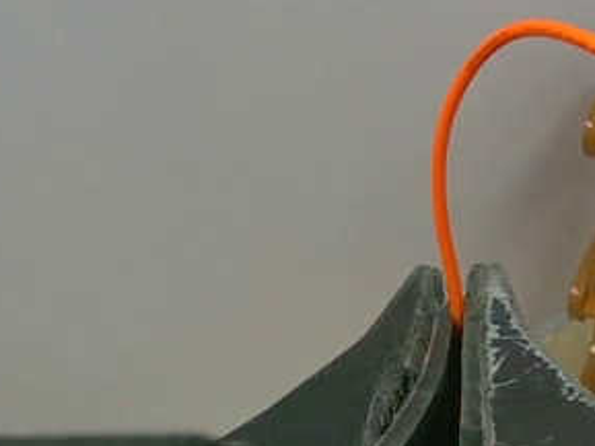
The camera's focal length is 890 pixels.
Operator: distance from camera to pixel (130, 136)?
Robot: 58.4 centimetres
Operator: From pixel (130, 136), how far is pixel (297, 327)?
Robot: 22.5 centimetres
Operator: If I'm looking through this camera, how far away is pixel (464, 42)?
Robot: 63.1 centimetres
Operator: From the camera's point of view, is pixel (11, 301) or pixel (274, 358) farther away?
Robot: pixel (274, 358)
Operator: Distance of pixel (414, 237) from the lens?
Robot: 72.2 centimetres
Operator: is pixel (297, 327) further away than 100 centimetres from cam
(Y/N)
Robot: N
